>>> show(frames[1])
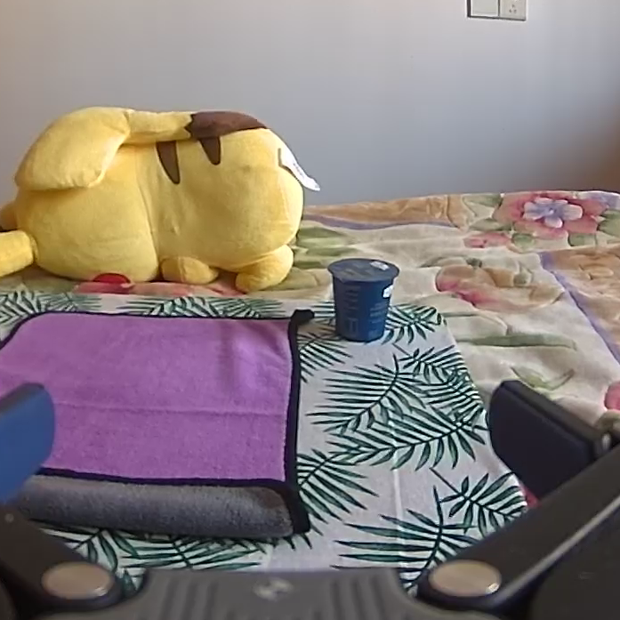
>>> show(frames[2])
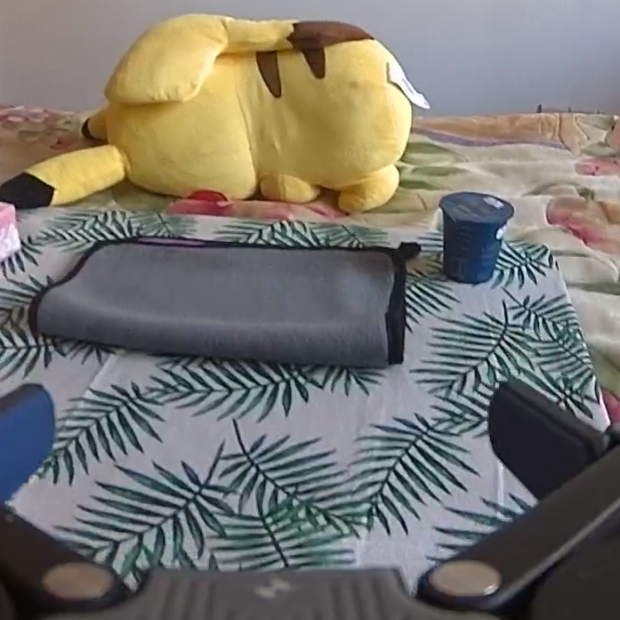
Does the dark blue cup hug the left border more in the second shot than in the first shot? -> No.
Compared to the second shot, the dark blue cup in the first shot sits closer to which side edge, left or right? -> Left.
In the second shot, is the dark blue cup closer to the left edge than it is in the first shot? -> No.
